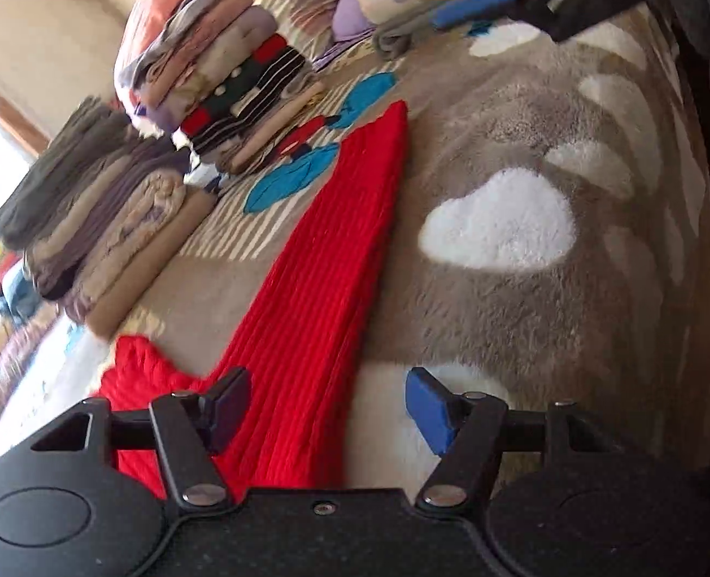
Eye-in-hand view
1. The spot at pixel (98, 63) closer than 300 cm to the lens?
yes
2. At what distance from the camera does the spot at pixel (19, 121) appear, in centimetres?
121.9 cm
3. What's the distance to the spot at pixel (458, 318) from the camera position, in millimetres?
161 mm
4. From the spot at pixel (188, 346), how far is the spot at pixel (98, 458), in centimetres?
23.9 cm
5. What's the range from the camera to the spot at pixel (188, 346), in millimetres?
286 mm
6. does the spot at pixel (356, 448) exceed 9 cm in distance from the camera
yes
